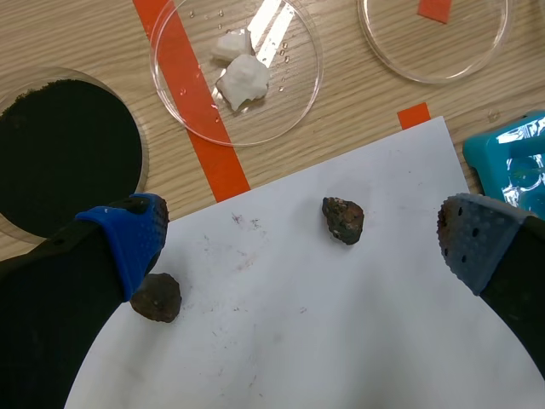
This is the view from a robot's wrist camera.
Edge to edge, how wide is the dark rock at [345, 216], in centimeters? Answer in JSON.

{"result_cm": 1.8}

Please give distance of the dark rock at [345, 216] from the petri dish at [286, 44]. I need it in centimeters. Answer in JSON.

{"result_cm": 10.2}

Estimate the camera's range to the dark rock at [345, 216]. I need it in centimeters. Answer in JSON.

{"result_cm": 16.8}

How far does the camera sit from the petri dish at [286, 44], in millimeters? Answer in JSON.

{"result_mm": 186}

